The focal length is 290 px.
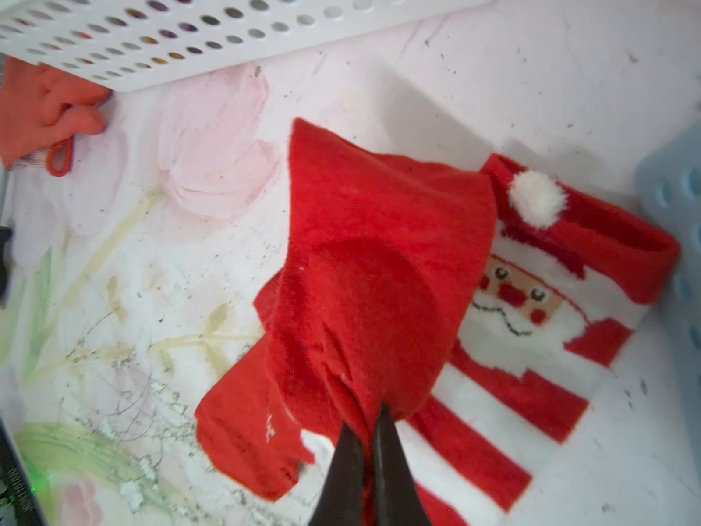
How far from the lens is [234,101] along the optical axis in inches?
7.48

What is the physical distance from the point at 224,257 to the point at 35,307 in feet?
0.80

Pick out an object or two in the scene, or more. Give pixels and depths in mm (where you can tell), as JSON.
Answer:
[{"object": "plain red sock", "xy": [377, 272]}, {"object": "Santa sock", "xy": [537, 318], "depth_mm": 117}]

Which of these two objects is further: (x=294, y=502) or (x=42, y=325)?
(x=42, y=325)

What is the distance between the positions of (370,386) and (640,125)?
0.14 metres

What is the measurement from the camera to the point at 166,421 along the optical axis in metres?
0.23

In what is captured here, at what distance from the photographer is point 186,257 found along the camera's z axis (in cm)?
21.2

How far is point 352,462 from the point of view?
7.2 centimetres

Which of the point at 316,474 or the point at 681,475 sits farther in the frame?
the point at 316,474

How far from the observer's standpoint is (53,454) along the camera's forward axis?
28.8 centimetres

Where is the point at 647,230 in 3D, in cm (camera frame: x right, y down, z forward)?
(9.8, -1.0, 9.3)

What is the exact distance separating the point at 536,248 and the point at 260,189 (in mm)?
152

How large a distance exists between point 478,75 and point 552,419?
139 millimetres

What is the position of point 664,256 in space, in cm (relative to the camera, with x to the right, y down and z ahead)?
(9.9, -0.2, 8.9)

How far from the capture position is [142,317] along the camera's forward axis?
0.23 meters

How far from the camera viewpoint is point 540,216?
0.10 metres

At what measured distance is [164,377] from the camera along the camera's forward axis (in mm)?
225

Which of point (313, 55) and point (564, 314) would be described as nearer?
point (564, 314)
